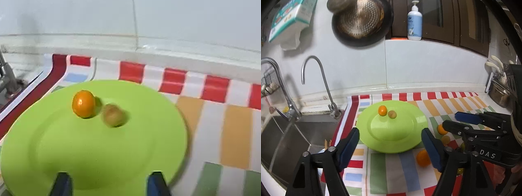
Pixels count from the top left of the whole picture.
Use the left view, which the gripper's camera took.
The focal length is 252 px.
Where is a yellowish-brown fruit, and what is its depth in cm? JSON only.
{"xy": [113, 113], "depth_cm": 30.9}
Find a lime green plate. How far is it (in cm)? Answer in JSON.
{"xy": [98, 158], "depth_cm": 27.7}
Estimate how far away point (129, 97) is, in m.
0.34
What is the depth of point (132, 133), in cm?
29.8
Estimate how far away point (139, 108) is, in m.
0.32
